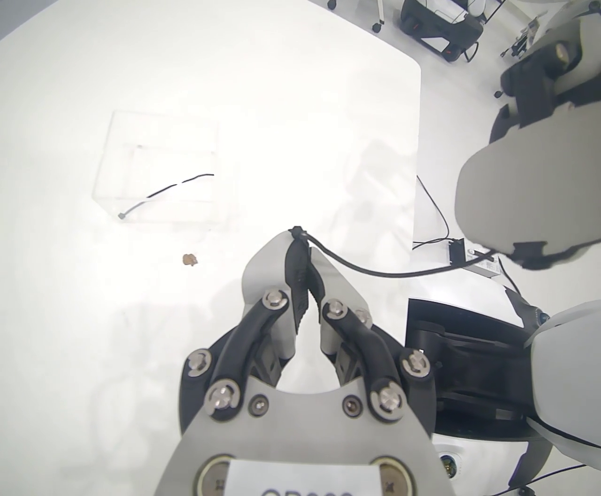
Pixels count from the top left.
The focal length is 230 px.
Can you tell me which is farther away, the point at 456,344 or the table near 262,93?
The point at 456,344 lies farther out.
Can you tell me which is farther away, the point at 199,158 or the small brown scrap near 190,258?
The point at 199,158 lies farther out.
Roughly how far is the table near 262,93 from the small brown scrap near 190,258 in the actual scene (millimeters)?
Approximately 246 millimeters.
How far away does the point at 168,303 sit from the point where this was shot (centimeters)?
The depth is 19.4 centimeters.
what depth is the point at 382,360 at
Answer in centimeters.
Estimated at 6.7 centimeters.
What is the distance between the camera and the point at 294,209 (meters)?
I'd say 0.262 meters.
